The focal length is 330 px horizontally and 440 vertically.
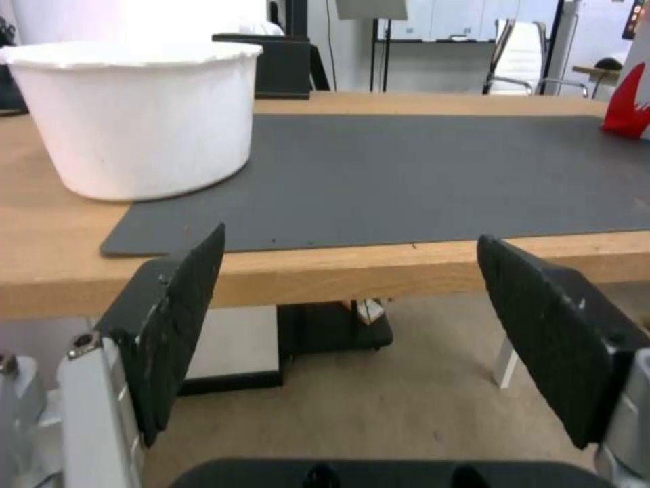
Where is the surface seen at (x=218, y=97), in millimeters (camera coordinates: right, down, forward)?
(-96, -100, 296)

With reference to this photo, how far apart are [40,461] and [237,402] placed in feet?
3.77

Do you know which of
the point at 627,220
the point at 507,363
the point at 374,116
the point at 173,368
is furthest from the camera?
the point at 507,363

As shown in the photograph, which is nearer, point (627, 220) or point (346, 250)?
point (346, 250)

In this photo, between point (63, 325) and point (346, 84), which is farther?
point (346, 84)

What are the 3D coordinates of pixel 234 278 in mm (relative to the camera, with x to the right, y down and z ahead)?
(-67, 18, 243)

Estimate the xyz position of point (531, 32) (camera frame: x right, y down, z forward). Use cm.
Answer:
(157.0, -120.9, 249.6)

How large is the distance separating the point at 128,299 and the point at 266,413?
110.7cm

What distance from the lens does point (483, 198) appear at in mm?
338

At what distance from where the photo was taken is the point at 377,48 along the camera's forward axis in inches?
115.40

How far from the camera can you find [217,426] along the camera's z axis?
1.06 meters

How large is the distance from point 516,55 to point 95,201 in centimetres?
292.2

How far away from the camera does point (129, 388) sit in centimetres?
7.6

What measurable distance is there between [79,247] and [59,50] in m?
0.21

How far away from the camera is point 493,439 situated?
41.84 inches

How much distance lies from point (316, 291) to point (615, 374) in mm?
197

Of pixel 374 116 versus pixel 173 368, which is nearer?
pixel 173 368

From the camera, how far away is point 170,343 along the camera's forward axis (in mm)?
89

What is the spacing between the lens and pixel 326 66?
2974 millimetres

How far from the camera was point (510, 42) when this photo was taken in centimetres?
245.1

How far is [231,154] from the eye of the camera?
1.105 feet

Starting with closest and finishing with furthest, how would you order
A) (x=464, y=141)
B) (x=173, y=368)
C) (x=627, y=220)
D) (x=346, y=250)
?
(x=173, y=368)
(x=346, y=250)
(x=627, y=220)
(x=464, y=141)

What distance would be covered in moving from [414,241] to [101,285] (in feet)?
0.78
